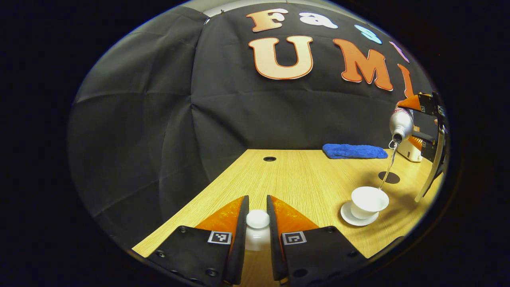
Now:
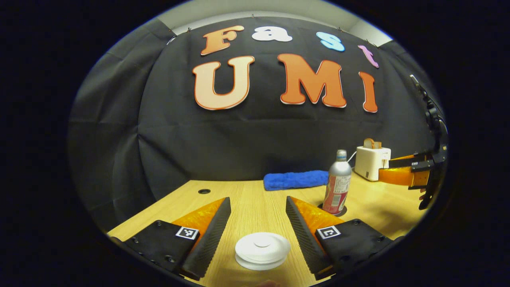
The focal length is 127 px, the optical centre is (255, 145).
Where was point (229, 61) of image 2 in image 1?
[288, 38]
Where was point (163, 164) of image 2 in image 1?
[221, 133]
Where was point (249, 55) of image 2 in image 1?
[305, 35]
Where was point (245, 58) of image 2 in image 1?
[303, 37]
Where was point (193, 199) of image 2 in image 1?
[262, 166]
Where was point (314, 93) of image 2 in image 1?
[368, 75]
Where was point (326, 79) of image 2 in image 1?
[376, 65]
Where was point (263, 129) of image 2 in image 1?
[327, 101]
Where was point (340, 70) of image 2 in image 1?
[384, 59]
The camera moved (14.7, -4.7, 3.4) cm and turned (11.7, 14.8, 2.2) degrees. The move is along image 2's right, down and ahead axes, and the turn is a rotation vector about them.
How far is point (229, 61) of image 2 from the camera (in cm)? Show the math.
Match in image 1: (288, 38)
Lens distortion: too large to triangulate
Depth: about 50.4 cm
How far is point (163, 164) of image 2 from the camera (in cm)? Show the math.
Match in image 1: (221, 133)
Lens distortion: too large to triangulate
Depth: about 54.7 cm
